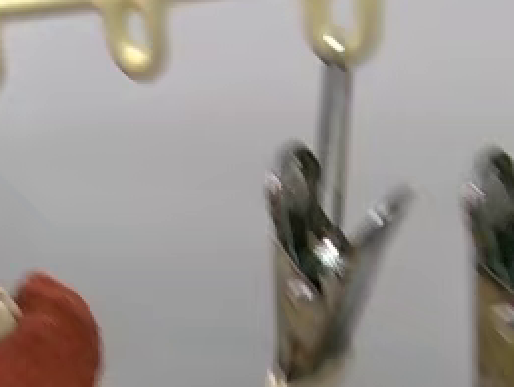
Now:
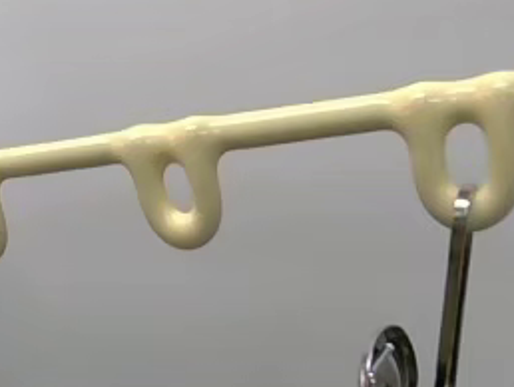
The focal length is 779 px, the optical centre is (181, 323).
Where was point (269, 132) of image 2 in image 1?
out of view
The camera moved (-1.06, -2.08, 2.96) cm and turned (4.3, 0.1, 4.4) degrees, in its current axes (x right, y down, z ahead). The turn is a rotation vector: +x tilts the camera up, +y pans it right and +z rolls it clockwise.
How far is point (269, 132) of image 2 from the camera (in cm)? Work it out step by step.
In image 1: out of view, so can't triangulate
Depth by eye ≈ 10.2 cm
